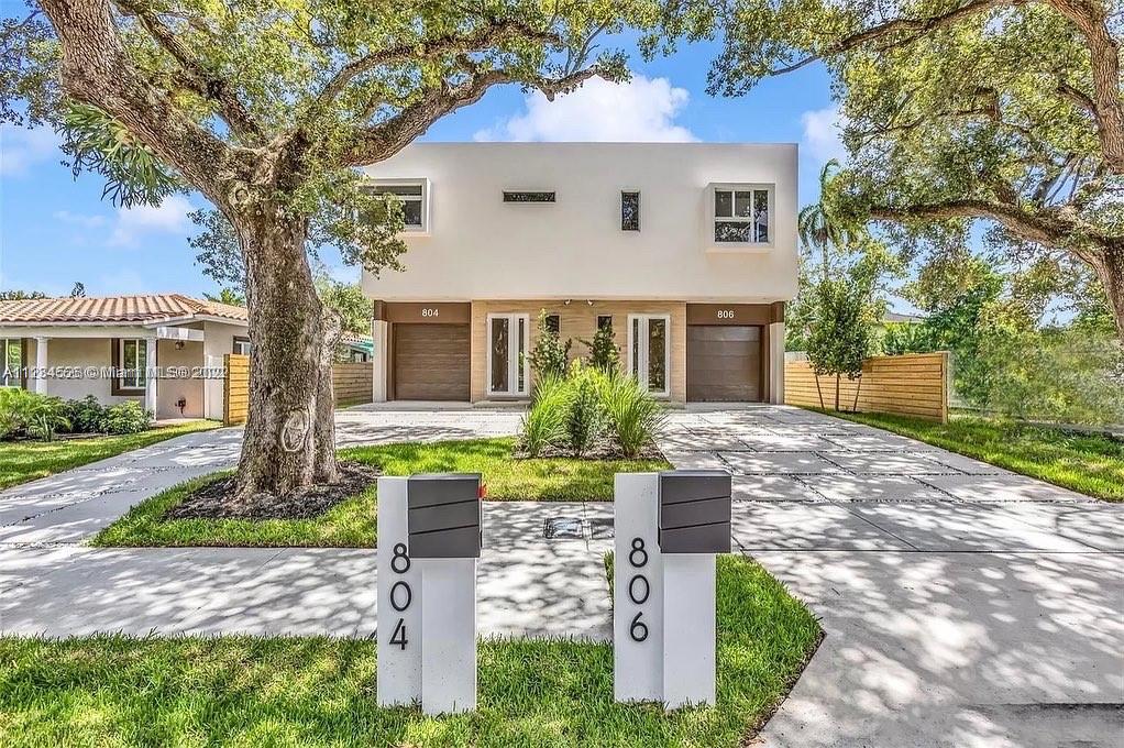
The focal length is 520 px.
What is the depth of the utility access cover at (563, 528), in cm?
428.1
